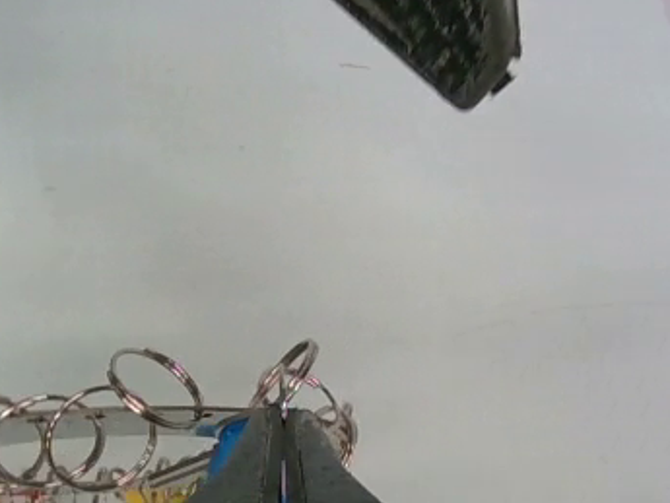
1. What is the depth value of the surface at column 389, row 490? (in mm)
434 mm
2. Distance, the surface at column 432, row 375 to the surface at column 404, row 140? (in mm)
174 mm
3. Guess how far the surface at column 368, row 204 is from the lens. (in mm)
517 mm
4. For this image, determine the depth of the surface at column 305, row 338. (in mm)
450 mm
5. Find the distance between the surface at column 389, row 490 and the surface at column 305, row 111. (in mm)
255 mm
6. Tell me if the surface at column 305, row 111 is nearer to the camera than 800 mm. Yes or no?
yes
